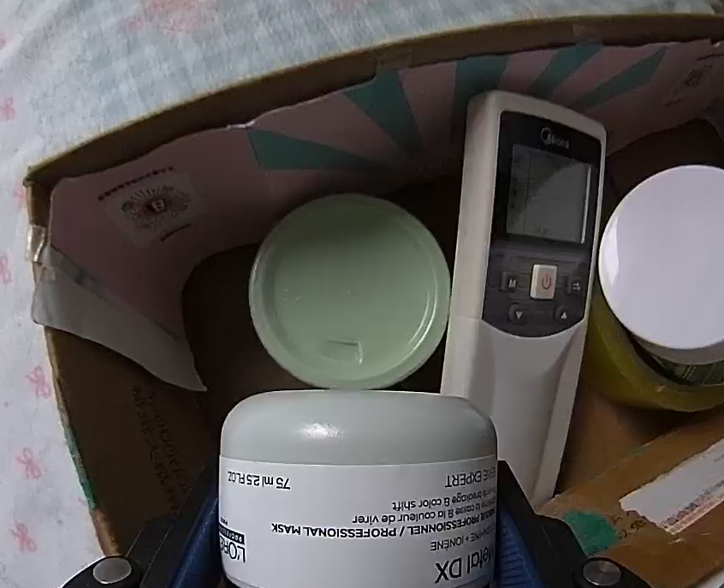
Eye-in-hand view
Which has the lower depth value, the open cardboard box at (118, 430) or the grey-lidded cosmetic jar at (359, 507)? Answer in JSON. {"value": "grey-lidded cosmetic jar"}
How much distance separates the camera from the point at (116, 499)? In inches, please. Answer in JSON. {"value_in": 4.7}
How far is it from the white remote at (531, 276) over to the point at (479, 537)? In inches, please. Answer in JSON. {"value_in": 4.2}
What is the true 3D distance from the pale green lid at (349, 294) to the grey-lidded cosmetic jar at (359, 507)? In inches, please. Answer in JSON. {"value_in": 4.2}
